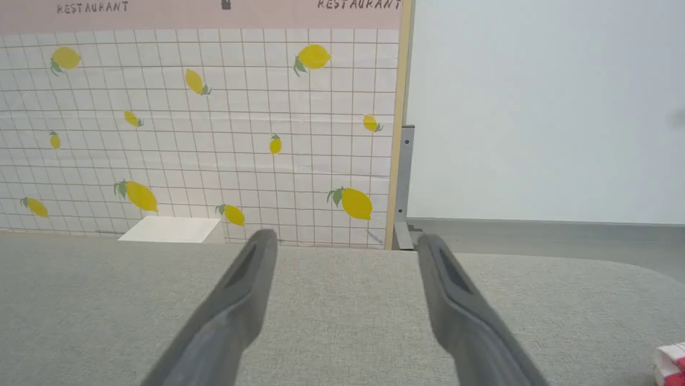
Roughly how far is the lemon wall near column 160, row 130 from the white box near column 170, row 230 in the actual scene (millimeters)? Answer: 259 millimeters.
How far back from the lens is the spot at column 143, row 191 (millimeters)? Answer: 974 millimeters.
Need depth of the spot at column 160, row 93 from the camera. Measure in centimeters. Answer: 86.5 centimeters.
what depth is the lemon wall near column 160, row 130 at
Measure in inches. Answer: 35.5 inches.
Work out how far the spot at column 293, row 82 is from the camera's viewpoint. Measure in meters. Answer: 0.835 meters.
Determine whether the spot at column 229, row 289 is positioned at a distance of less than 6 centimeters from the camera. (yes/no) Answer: No.
